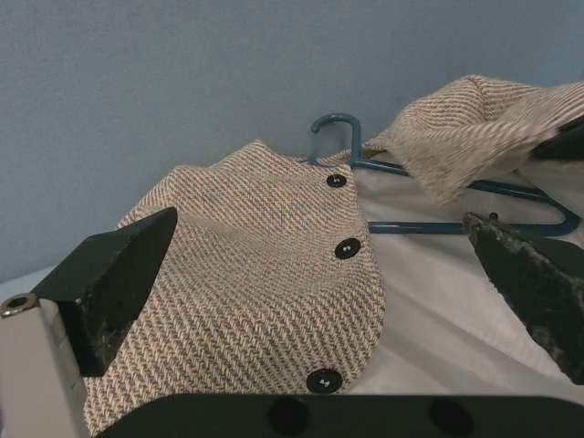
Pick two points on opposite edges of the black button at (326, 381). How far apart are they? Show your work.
Real span ≈ 1.8 cm
Edge pixels: (307, 381), (341, 381)
Span in pixels = 341 - 307 = 34 px
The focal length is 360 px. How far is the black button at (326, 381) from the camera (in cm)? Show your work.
Distance from the camera = focal length * real span / span in pixels = 360 * 1.8 / 34 = 19.1 cm
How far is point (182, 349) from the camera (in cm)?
16.4
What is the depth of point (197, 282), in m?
0.197
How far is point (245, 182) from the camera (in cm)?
30.3
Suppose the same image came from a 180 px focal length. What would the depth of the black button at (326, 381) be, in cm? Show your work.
Distance from the camera = focal length * real span / span in pixels = 180 * 1.8 / 34 = 9.5 cm
